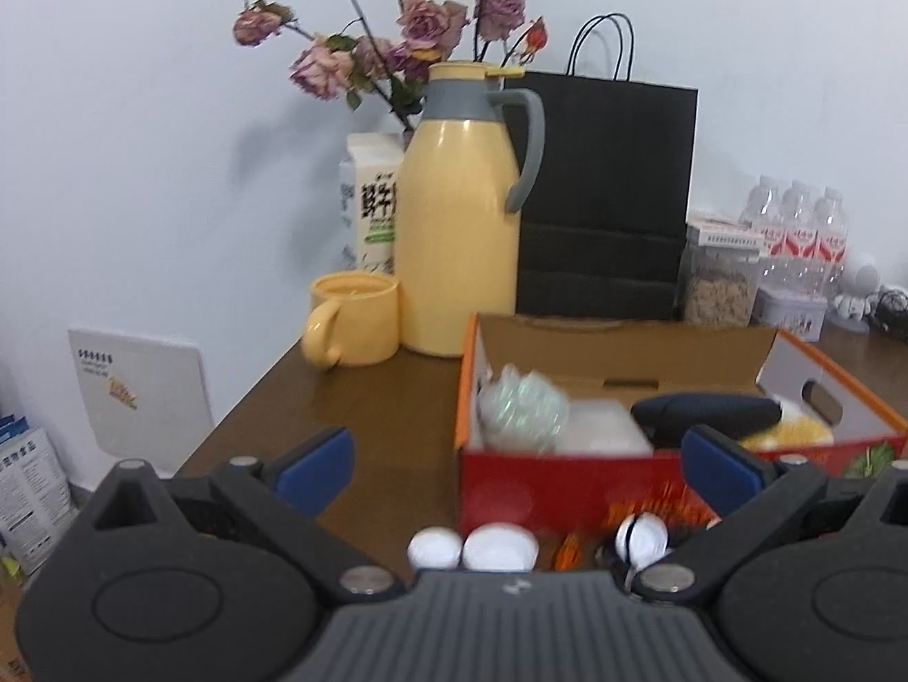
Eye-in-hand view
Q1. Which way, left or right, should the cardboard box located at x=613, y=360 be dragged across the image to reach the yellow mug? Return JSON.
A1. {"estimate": "left"}

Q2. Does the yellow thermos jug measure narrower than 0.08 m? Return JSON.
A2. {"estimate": false}

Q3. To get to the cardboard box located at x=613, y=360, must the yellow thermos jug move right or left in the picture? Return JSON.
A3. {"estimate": "right"}

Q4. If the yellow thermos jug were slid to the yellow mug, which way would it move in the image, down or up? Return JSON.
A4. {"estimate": "down"}

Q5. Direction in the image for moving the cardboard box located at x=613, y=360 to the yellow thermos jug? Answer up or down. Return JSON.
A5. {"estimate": "up"}

